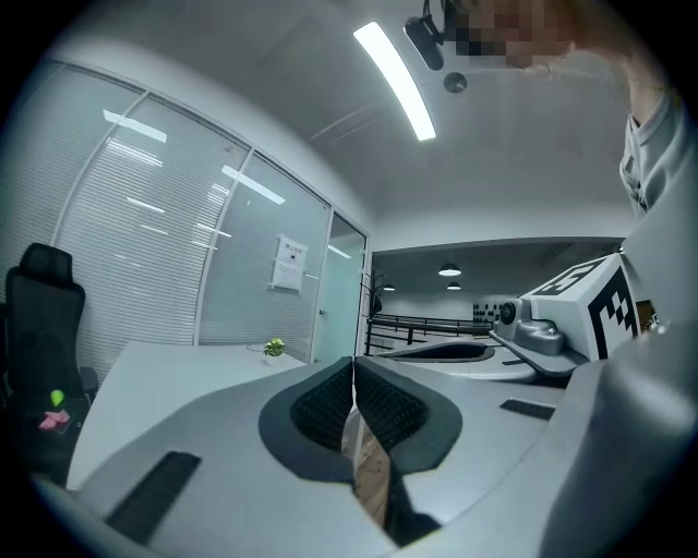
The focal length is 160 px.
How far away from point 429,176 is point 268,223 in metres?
2.541

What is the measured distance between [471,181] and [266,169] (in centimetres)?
259.2

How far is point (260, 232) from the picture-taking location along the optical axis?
3.960 ft

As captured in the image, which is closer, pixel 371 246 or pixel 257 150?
pixel 257 150

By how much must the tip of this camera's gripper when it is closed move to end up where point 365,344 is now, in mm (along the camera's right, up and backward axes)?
(248, -979, -2317)

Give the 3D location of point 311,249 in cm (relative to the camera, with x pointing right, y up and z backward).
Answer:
(-39.0, 30.1, -165.2)

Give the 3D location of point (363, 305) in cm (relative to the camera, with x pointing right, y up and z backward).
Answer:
(21.8, -41.8, -246.2)

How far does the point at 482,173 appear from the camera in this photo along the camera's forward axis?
1734mm

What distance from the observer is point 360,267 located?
8.216 ft

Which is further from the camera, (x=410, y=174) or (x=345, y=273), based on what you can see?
(x=410, y=174)

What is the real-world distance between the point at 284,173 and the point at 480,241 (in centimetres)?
232.1

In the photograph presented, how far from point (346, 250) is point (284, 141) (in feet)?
4.891

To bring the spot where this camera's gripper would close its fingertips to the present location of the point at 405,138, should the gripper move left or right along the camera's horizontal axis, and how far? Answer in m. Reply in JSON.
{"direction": "right", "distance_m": 0.799}

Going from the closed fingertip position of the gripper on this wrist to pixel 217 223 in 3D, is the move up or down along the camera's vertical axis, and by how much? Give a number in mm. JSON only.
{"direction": "up", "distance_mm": 427}

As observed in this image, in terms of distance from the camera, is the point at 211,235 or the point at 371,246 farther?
the point at 371,246

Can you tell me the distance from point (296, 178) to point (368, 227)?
1417 millimetres

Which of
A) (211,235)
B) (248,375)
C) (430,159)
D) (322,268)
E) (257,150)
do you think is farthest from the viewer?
(430,159)

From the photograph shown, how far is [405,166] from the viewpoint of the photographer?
7.746ft

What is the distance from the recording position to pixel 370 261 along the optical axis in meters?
2.642

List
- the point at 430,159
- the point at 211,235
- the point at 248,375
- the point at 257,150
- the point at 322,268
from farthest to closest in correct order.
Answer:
the point at 430,159
the point at 322,268
the point at 257,150
the point at 211,235
the point at 248,375

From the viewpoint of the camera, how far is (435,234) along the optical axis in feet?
6.843

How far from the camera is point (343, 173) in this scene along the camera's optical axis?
2.087 m

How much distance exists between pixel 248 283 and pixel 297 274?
0.468 m

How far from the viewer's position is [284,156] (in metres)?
1.333

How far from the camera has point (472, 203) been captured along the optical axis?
5.935 ft

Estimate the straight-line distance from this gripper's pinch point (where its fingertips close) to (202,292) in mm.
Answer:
1202

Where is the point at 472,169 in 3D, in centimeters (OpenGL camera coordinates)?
(182.5, 161.4, -183.2)
